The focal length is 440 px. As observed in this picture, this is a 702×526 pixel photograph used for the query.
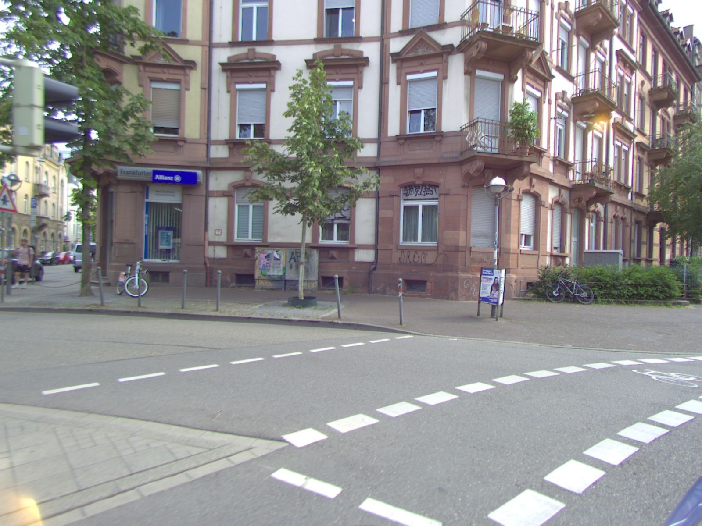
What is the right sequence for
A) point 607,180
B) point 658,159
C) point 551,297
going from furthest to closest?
point 658,159, point 607,180, point 551,297

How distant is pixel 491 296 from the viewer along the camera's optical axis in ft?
36.4

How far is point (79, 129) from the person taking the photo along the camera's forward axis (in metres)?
3.36

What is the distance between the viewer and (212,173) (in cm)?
1682

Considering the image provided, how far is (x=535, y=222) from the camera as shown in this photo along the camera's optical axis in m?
16.4

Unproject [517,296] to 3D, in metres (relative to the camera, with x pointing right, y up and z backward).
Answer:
(5.70, -1.09, -14.75)

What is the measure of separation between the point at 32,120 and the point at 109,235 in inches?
643

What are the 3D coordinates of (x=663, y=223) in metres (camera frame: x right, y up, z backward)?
(20.71, 2.53, -28.05)

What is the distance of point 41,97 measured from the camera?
3.15m

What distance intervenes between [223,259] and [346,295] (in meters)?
5.37

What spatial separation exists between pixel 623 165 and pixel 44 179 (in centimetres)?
6489

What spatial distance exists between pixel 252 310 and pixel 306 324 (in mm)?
1711

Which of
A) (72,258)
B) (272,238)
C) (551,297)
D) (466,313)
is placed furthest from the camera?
(72,258)

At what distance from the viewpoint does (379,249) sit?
612 inches

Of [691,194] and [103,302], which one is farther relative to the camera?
[691,194]

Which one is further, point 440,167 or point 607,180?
point 607,180

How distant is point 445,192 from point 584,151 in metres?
9.44

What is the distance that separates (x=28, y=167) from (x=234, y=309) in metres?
54.8

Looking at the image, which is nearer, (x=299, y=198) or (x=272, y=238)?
(x=299, y=198)

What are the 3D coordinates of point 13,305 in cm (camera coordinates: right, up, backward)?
(-826, -100, -1099)

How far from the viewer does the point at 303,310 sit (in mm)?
10940

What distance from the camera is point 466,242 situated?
566 inches

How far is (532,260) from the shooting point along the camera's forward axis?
15923 mm
